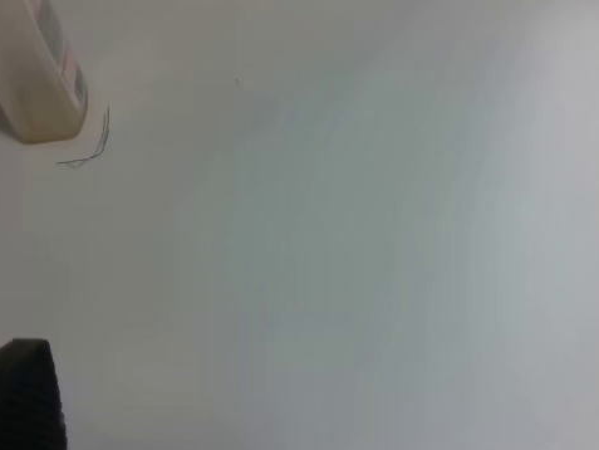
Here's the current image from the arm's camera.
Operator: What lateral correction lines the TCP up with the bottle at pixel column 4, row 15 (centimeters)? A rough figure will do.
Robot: I'd say 18 cm to the left.
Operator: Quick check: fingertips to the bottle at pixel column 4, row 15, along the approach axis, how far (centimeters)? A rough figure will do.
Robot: 31 cm forward.
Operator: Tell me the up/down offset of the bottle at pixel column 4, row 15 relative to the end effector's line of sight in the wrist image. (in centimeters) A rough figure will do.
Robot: A correction of 2 cm up.
